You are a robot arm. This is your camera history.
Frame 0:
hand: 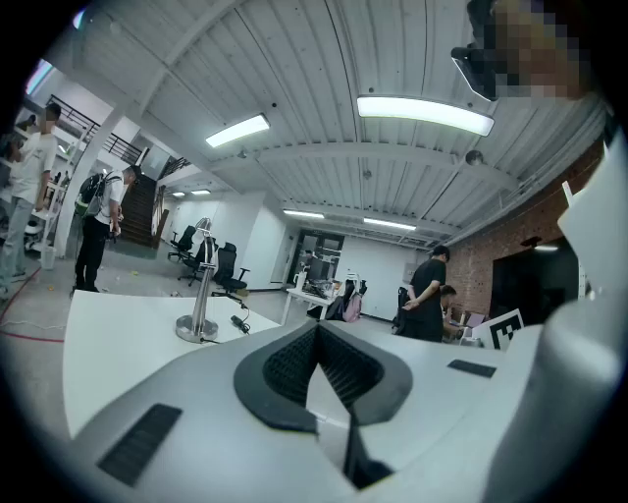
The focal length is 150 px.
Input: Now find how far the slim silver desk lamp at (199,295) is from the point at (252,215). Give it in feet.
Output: 11.9 ft
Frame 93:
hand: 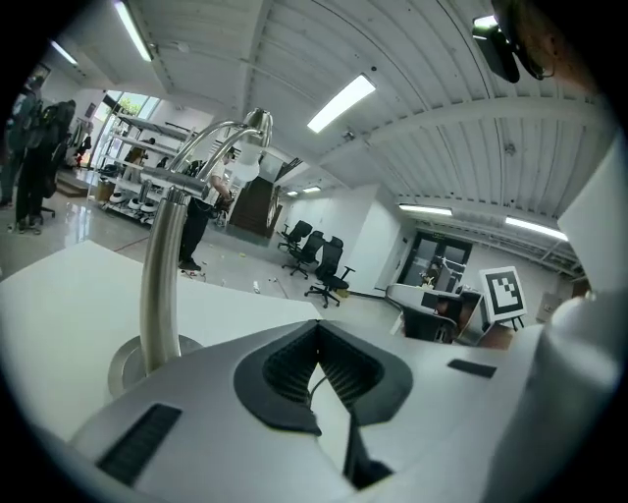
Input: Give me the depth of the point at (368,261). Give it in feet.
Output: 11.8 ft
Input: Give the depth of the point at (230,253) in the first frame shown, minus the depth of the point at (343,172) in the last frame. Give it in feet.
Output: -2.4 ft
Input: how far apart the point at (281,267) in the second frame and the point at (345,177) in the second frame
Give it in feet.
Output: 9.5 ft
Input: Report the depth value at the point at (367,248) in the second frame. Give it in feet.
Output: 11.4 ft
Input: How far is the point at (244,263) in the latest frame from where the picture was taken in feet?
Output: 8.7 ft
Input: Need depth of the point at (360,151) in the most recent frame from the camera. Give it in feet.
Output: 8.0 ft
